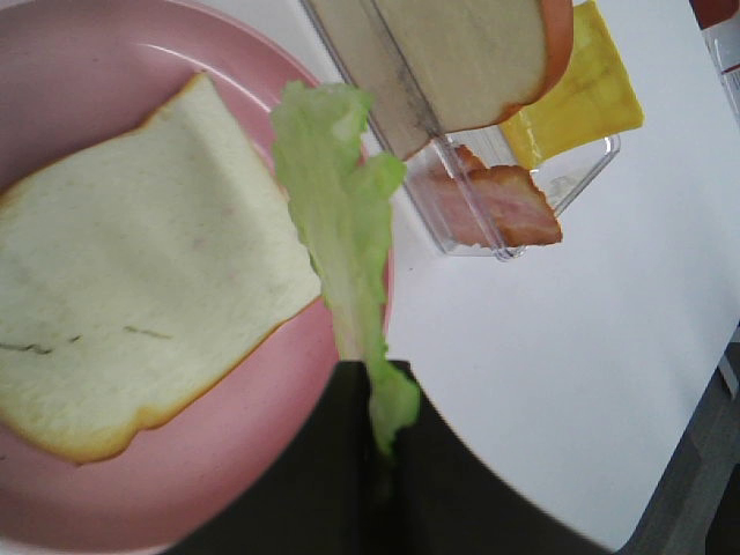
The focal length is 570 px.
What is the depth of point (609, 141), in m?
0.359
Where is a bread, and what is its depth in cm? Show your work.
Location: (153, 254)
Edge pixels: (56, 163), (195, 397)
Apparent size = sqrt((195 - 56)^2 + (397 - 163)^2) = 272 px
Actual size: about 10.2 cm
Depth = focal length * actual size / apparent size = 570 * 10.2 / 272 = 21.4 cm
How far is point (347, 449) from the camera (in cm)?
8.3
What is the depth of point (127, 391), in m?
0.213
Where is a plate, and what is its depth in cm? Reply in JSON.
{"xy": [88, 66], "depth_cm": 23.0}
